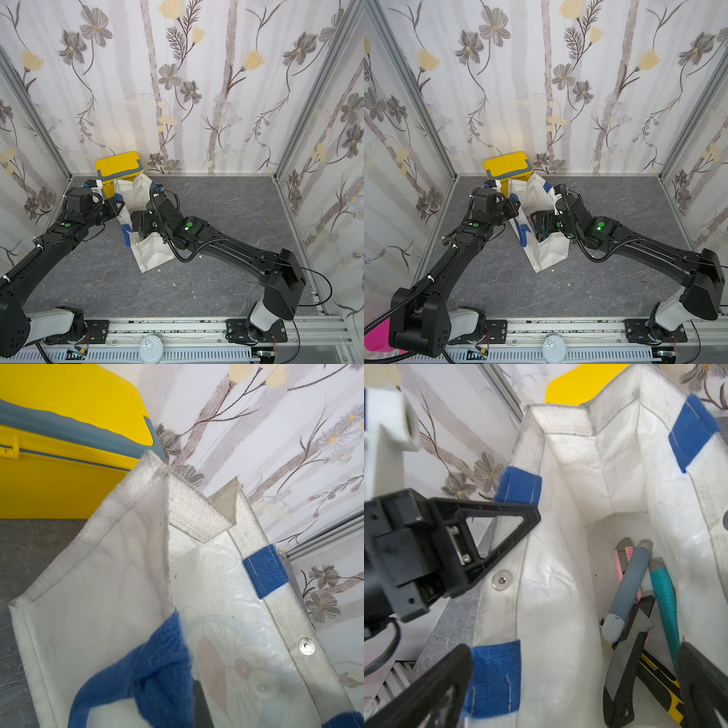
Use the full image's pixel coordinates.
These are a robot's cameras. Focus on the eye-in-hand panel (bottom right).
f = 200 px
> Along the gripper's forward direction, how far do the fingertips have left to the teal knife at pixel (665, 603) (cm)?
15.5 centimeters
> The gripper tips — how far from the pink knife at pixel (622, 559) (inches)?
10.8 inches
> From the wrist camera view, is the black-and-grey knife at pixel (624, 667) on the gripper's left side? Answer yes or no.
No
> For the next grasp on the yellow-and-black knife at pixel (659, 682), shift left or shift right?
Right
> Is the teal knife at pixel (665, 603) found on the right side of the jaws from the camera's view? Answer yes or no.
Yes
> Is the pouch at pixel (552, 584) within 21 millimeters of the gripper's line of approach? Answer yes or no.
No
